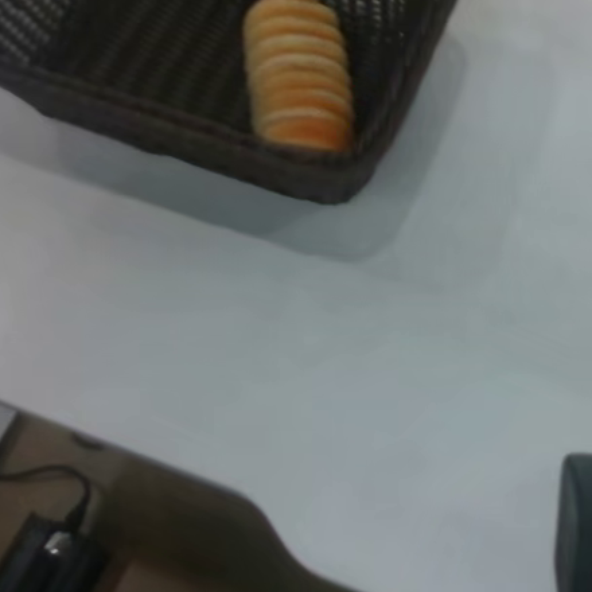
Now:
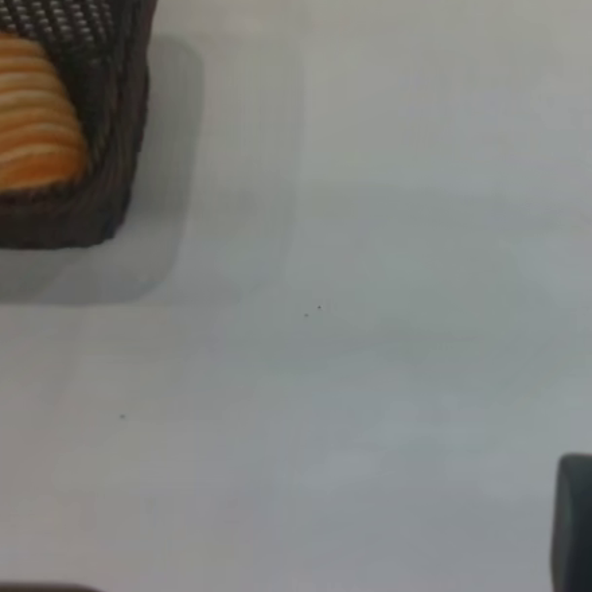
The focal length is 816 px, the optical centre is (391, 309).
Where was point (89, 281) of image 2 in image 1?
[319, 235]
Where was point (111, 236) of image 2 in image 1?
[347, 200]
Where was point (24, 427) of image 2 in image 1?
[235, 345]
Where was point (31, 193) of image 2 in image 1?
[306, 154]
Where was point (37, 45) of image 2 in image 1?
[333, 13]
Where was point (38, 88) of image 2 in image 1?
[327, 56]
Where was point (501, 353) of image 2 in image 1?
out of view
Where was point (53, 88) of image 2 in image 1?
[339, 58]
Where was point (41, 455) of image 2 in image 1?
[242, 373]
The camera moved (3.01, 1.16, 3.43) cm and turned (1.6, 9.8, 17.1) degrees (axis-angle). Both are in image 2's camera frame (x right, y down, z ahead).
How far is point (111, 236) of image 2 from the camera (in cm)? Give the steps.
In image 1: (347, 200)
Lens distortion: small
Corrected for the turn = (347, 200) rotated by (-1.6, -9.8, -17.1) degrees = (179, 259)
Parallax in x = 179 − 111 = 68 px
Pixels from centre = 179 − 391 = -212 px
Depth = (focal length × move right − pixels from centre × move ahead) / parallax = (816 × 3.01 − (-212) × 3.43) / 68 = (2456.16 − (-727.16)) / 68 = 3183.32 / 68 = 46.8 cm
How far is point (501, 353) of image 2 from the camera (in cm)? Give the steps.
In image 1: out of view, so can't triangulate
Depth by eye ≈ 45.6 cm
